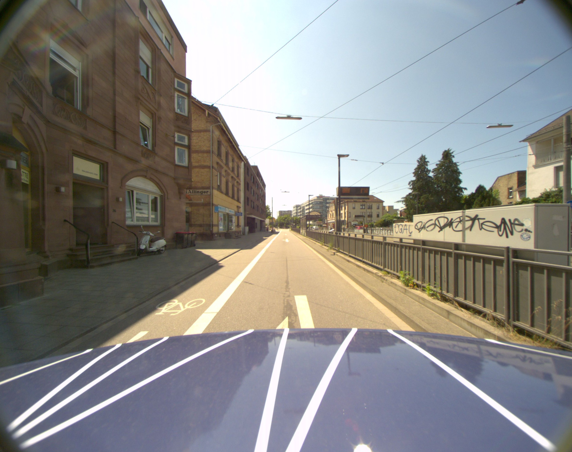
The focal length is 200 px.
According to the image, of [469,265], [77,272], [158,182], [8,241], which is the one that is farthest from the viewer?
[158,182]

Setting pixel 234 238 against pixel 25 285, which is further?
pixel 234 238

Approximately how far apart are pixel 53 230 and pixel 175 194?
289 inches

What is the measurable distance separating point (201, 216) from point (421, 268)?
20.0 metres

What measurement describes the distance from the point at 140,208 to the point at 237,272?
10.8m

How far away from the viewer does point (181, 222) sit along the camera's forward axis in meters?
13.8

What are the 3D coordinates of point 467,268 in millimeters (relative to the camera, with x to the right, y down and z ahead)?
(2444, 545, 2720)

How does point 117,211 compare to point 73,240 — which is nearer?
point 73,240

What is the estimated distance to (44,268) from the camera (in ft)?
18.3

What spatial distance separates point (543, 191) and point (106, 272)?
33.4 meters

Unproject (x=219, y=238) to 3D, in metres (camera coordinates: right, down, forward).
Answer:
(-7.44, 1.08, 22.23)

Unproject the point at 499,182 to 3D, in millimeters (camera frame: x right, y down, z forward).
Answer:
(46328, -10017, 43925)

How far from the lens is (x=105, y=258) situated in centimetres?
756

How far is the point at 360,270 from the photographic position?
627 centimetres

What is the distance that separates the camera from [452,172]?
39.3 m

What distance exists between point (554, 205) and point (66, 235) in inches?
1325

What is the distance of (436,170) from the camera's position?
40764mm

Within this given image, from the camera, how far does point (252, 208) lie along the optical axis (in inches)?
1730

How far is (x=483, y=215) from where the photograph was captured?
25072 mm

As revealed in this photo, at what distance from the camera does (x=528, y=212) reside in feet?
65.2

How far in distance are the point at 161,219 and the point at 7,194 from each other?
836cm

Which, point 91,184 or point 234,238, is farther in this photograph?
point 234,238

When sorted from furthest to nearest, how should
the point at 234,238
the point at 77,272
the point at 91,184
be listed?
the point at 234,238
the point at 91,184
the point at 77,272
